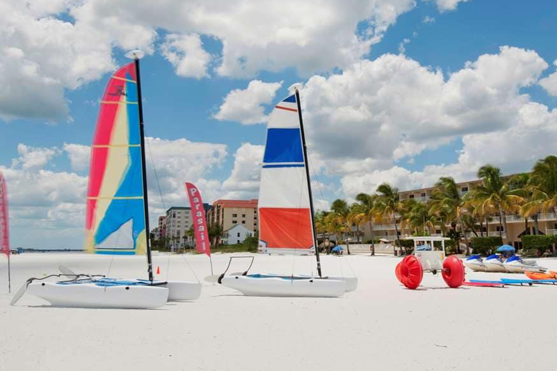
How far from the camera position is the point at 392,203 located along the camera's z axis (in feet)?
215

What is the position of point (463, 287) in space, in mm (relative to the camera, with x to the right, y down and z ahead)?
(7606, 4163, 20891)

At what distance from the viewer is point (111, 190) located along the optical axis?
1644cm

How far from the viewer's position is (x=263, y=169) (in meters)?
18.9

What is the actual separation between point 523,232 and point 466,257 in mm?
17511

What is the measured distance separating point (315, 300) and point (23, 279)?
2188 cm

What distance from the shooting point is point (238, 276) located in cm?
1822

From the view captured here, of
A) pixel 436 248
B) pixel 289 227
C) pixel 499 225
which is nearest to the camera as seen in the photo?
pixel 289 227

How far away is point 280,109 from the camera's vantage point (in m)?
19.0

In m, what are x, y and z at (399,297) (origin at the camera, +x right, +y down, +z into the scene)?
(4.06, 3.74, 17.25)

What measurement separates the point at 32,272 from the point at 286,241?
31.0 metres

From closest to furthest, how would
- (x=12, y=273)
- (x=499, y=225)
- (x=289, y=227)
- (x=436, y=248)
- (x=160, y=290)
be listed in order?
(x=160, y=290)
(x=289, y=227)
(x=436, y=248)
(x=12, y=273)
(x=499, y=225)

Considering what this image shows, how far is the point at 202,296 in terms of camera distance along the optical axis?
18.8 metres

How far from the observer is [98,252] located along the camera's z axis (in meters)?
16.9

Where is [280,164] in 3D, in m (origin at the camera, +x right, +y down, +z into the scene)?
(0.10, -0.77, 18.82)

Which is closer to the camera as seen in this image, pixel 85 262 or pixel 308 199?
pixel 308 199

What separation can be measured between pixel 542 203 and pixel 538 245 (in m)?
3.97

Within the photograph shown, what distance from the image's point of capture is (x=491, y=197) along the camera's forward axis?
47.3 metres

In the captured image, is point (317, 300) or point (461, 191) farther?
point (461, 191)

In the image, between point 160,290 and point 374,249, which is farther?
point 374,249

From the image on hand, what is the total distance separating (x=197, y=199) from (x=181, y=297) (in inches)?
174

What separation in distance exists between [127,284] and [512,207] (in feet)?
135

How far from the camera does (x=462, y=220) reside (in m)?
54.2
